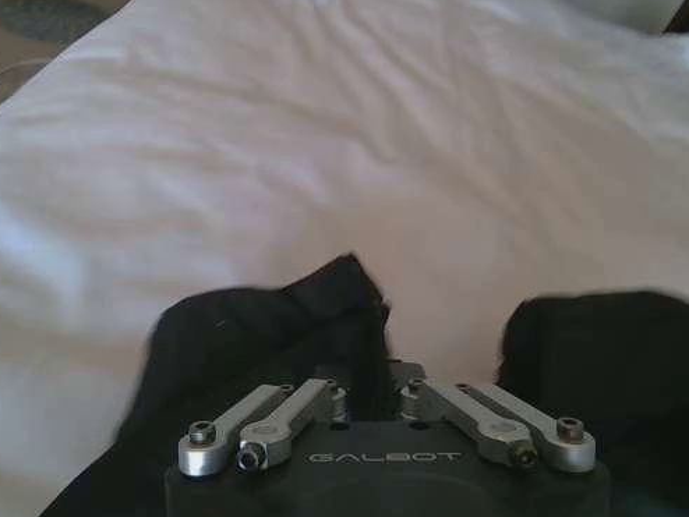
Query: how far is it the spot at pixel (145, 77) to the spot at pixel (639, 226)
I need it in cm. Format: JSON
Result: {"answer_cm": 53.9}
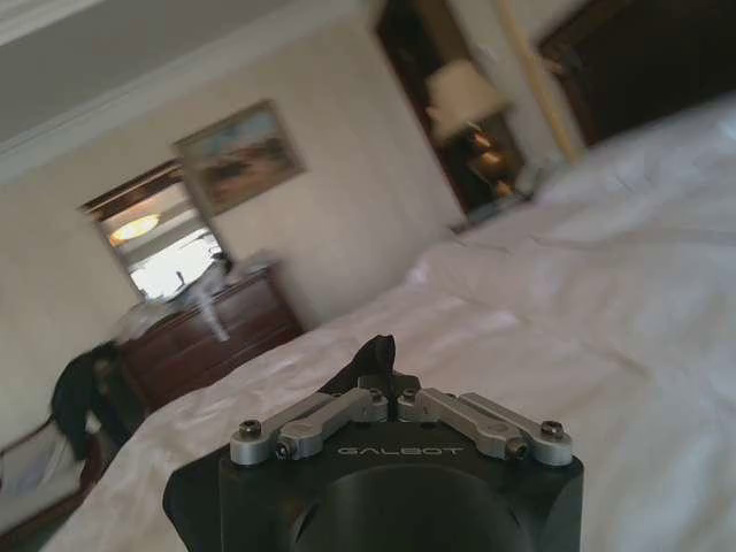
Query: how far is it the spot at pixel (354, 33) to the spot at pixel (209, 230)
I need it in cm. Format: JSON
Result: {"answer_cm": 190.1}
